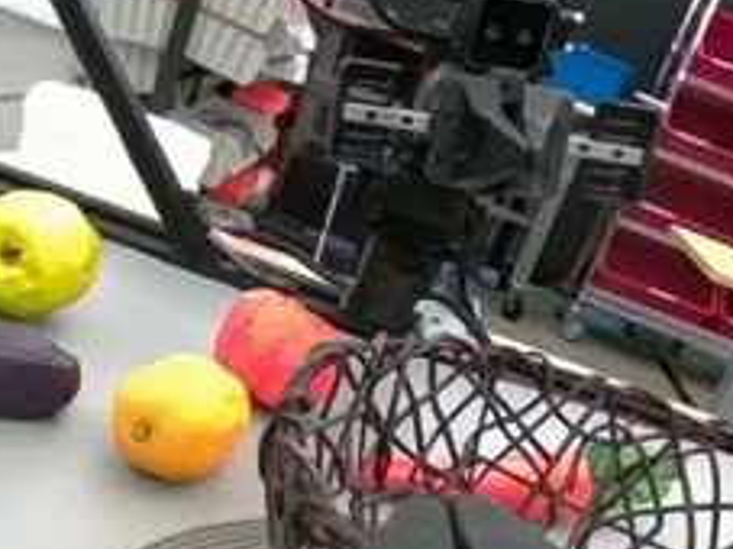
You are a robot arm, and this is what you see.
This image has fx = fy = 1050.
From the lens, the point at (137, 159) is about 0.72 m away.
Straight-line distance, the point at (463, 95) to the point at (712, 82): 3.80 m.
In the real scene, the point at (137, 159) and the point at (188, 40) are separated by 1.98 m, point to point.
